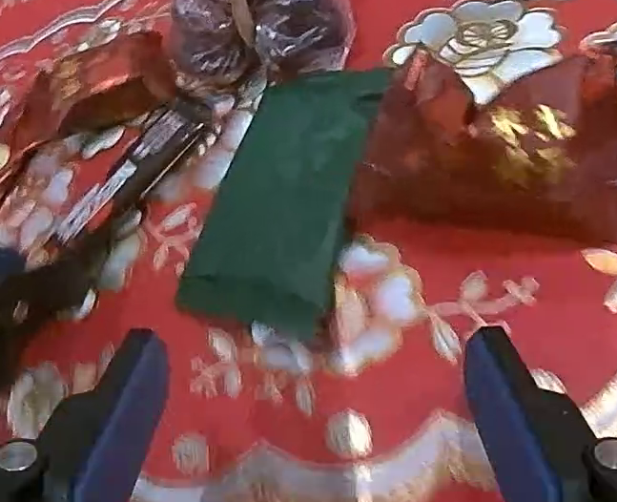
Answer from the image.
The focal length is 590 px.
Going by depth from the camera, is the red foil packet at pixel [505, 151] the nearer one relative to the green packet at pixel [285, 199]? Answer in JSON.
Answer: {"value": true}
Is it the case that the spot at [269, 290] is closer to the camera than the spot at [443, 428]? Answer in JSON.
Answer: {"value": false}
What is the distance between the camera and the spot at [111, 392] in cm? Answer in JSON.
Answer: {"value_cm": 9.6}
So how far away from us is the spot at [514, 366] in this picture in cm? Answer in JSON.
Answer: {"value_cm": 10.0}
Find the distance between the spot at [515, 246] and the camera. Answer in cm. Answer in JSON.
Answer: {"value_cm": 15.4}
